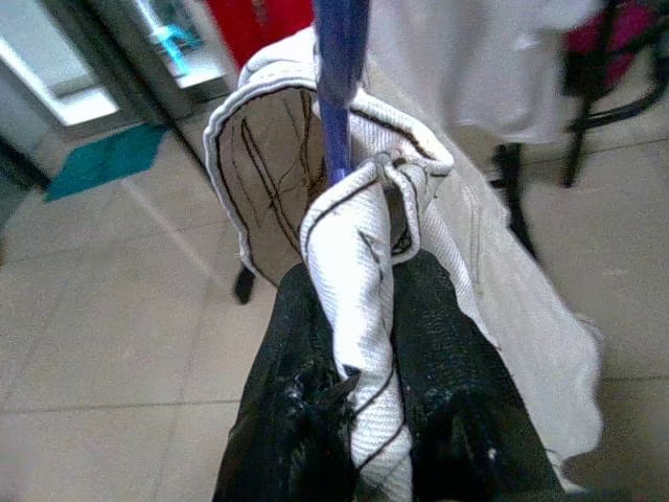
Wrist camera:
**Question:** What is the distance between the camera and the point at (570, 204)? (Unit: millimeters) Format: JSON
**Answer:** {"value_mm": 954}

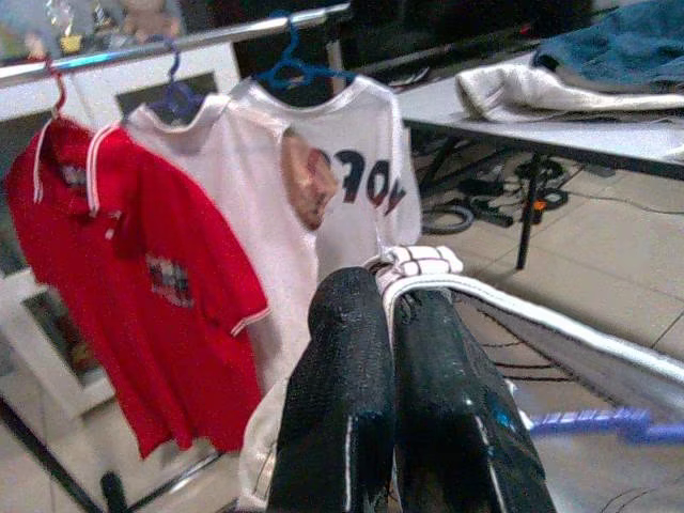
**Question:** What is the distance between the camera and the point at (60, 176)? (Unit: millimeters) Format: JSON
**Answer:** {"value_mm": 579}

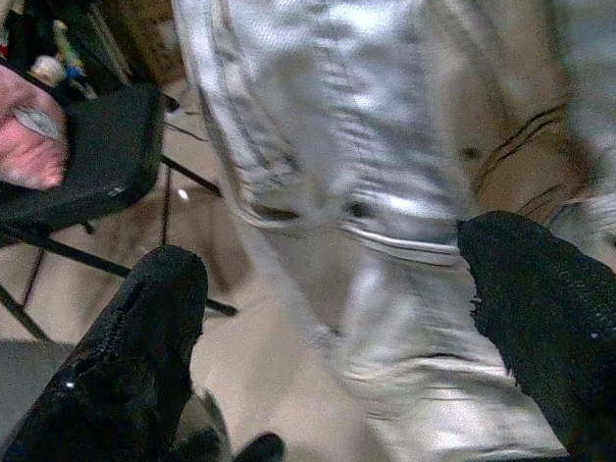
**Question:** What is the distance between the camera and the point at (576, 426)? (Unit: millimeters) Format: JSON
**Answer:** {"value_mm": 66}

